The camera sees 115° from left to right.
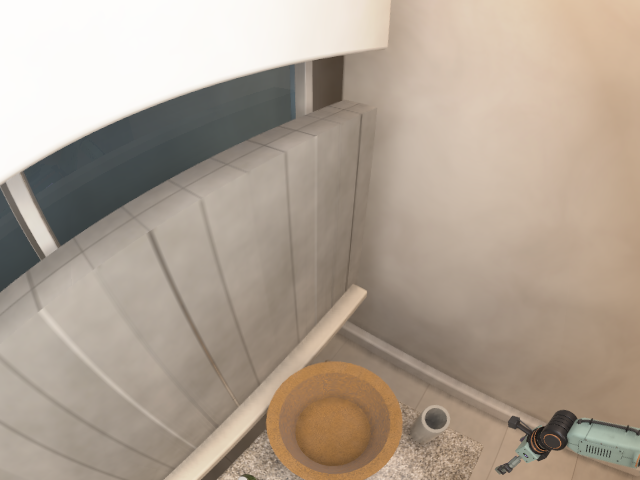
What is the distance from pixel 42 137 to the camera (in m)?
0.224

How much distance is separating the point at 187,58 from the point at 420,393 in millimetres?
2100

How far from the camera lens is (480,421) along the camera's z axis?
1635 mm

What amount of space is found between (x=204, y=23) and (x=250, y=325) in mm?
651

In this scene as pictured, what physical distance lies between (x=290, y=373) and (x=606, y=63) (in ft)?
4.648

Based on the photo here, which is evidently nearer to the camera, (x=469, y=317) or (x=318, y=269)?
(x=318, y=269)

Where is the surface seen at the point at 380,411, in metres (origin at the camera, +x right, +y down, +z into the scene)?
(0.184, 0.521, 0.859)

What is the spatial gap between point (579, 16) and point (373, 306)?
1759 millimetres

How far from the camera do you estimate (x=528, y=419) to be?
58.61 inches

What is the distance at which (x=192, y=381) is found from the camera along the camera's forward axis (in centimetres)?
63.5

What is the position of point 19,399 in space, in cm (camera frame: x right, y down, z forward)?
(-44.5, 23.6, 27.6)

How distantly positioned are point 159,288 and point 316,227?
455 mm

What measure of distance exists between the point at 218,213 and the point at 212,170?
88 mm

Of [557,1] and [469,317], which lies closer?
[557,1]

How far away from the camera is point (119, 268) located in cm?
39.1

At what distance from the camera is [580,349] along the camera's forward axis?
1.090 meters

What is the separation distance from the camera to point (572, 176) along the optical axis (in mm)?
826

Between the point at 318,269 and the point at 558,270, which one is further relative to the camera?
the point at 558,270

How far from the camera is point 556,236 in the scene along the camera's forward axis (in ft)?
3.175

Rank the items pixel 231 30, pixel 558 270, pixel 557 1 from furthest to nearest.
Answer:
pixel 558 270, pixel 557 1, pixel 231 30

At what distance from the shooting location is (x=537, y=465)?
132.7 cm

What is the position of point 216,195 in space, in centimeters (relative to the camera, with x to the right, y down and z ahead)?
(-17.0, -7.3, 50.1)

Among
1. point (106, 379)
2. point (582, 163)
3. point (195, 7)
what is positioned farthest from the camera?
point (582, 163)
